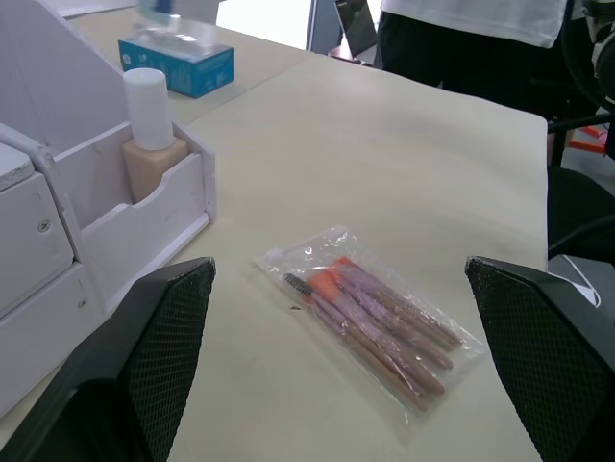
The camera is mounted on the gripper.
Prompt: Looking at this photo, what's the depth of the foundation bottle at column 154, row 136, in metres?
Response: 0.232 m.

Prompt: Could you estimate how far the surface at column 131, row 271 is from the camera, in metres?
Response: 0.228 m.

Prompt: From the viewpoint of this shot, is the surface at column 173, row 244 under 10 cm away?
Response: No.

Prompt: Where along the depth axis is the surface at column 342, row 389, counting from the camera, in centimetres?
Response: 21.7 cm.

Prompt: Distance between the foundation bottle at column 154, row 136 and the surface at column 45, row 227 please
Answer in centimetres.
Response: 9.4 cm.

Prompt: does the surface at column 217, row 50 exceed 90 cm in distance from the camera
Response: No.

